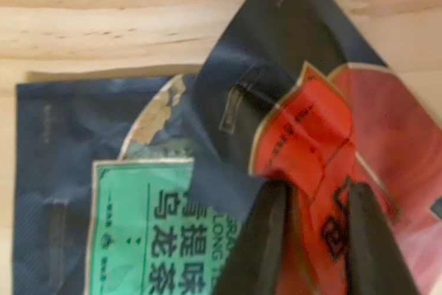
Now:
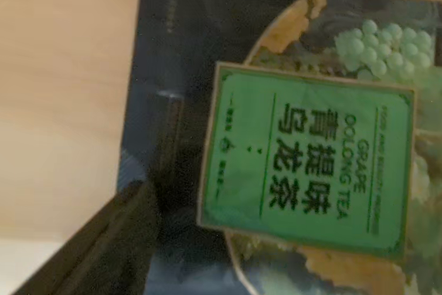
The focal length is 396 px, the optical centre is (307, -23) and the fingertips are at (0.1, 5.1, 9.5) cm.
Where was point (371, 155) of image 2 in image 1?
[240, 227]
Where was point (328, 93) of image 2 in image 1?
[196, 174]
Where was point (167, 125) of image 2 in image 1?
[53, 231]
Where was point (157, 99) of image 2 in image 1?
[42, 208]
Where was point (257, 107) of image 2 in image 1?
[133, 199]
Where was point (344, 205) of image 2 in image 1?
[217, 281]
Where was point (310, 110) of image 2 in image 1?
[182, 193]
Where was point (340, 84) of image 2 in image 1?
[206, 162]
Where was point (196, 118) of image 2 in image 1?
[78, 219]
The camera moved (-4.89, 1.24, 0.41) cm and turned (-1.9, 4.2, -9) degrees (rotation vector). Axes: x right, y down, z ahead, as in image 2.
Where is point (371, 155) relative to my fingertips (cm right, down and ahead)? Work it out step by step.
Match in image 1: (240, 227)
Lens distortion: small
Without the rotation = (240, 227) rotated by (1.9, -4.2, 9) degrees = (174, 198)
Shift in x = 174 - 371 = -197 px
Pixels from centre = 174 - 307 = -133 px
Depth = (focal length * move right - pixels from centre * move ahead) / shift = (396 * (-4.89) - (-133) * 0.41) / (-197) = (-1936.44 - (-54.53)) / (-197) = -1881.91 / (-197) = 9.6 cm
Right of the camera ~ 1.6 cm
Down from the camera ~ 4.0 cm
From the fingertips = (right, down, depth) - fingertips = (1.6, 4.0, 9.6) - (0.1, 5.1, 9.5) = (1.5, -1.1, 0.1) cm
Between the fingers? maybe
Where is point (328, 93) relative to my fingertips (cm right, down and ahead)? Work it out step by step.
Match in image 1: (196, 174)
Lens distortion: small
Without the rotation = (196, 174) rotated by (1.9, -4.2, 9) degrees = (137, 141)
Shift in x = 137 - 328 = -191 px
Pixels from centre = 137 - 307 = -170 px
Depth = (focal length * move right - pixels from centre * move ahead) / shift = (396 * (-4.89) - (-170) * 0.41) / (-191) = (-1936.44 - (-69.7)) / (-191) = -1866.74 / (-191) = 9.8 cm
Right of the camera ~ 0.5 cm
Down from the camera ~ 2.7 cm
From the fingertips = (right, down, depth) - fingertips = (0.5, 2.7, 9.8) - (0.1, 5.1, 9.5) = (0.4, -2.4, 0.3) cm
Between the fingers? no
